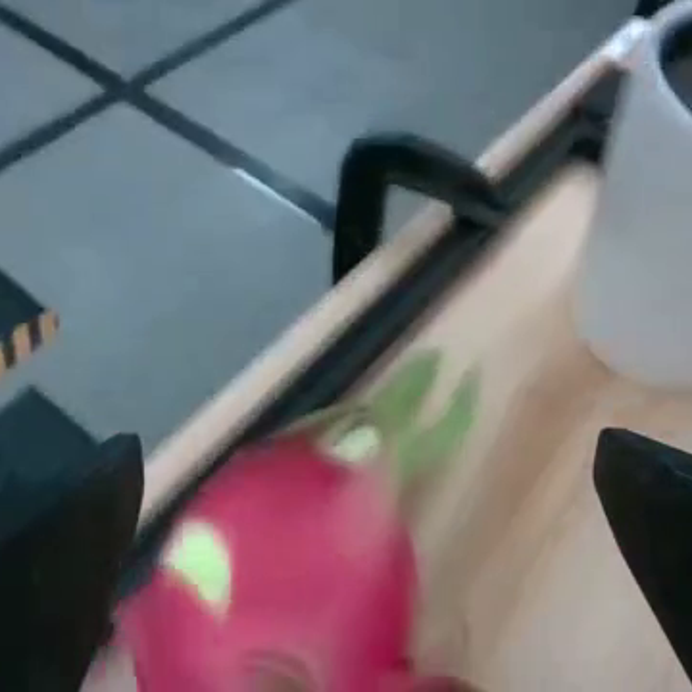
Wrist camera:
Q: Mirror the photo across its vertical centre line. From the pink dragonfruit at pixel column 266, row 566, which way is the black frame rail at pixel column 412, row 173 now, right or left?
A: left
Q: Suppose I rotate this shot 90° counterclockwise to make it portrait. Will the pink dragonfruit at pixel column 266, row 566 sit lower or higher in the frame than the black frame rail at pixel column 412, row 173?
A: lower
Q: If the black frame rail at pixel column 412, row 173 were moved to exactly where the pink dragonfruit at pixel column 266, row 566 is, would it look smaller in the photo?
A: no
